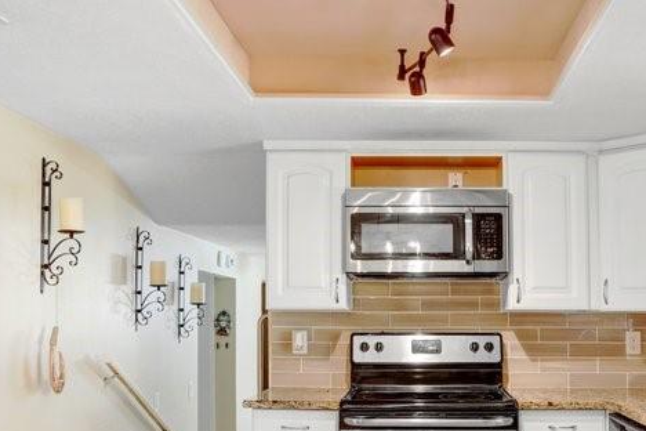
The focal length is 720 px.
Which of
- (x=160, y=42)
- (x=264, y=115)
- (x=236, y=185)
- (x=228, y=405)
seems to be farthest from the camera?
(x=228, y=405)

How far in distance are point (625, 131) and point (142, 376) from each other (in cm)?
325

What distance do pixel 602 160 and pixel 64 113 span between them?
2.49m

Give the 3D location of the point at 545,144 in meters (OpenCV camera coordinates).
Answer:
(1.10, -0.35, 3.52)

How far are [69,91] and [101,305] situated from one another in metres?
1.47

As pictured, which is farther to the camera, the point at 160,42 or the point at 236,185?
the point at 236,185

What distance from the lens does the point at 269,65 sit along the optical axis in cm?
327

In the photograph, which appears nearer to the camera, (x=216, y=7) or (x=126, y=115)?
(x=216, y=7)

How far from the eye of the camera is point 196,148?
3.98 meters

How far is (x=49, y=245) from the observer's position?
364 centimetres

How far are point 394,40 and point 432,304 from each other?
139cm

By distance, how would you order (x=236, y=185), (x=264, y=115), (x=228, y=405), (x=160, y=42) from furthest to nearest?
1. (x=228, y=405)
2. (x=236, y=185)
3. (x=264, y=115)
4. (x=160, y=42)

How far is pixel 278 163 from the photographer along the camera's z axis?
3.70 meters

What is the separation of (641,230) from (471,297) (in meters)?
0.92

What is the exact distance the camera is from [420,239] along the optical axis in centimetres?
341

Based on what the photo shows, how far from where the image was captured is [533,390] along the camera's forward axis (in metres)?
3.53

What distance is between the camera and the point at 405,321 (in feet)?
12.3

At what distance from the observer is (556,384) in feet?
11.8

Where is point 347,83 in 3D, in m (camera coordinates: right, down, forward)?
(0.12, -0.56, 3.23)

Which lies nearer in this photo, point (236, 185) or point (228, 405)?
point (236, 185)

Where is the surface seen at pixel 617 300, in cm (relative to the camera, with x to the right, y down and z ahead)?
(143, 40, 332)

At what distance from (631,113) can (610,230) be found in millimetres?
606

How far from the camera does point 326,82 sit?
127 inches
